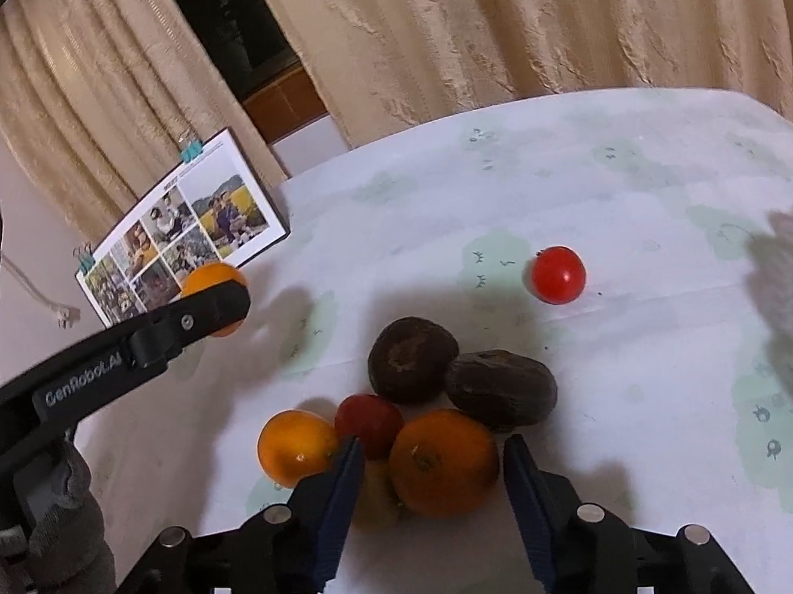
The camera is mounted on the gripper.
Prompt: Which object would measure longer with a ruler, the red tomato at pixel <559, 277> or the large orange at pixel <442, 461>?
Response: the large orange

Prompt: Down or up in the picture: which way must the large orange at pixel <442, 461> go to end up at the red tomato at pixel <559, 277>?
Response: up

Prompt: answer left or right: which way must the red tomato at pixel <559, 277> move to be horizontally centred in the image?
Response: left

